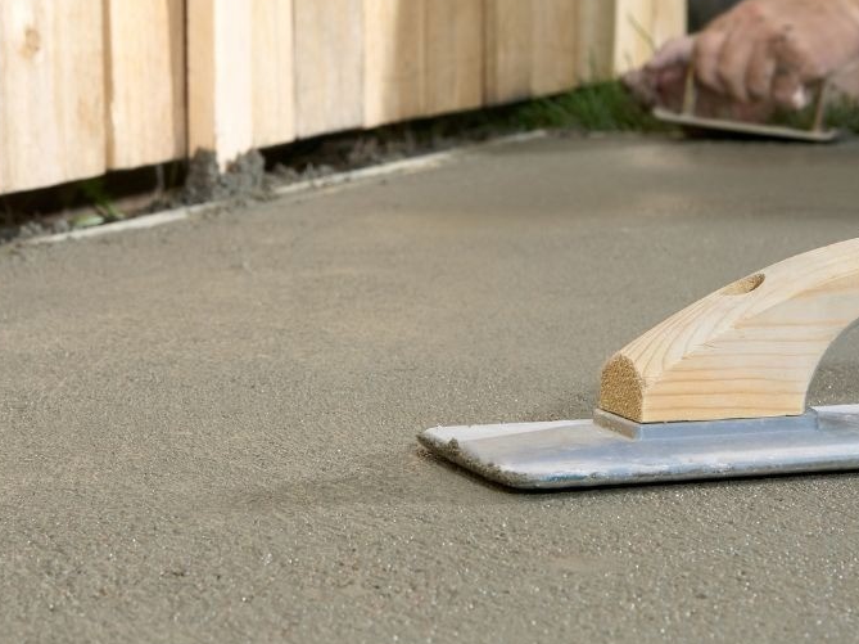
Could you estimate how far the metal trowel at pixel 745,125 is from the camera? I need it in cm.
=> 191 cm
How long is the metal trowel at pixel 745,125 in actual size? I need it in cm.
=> 14 cm
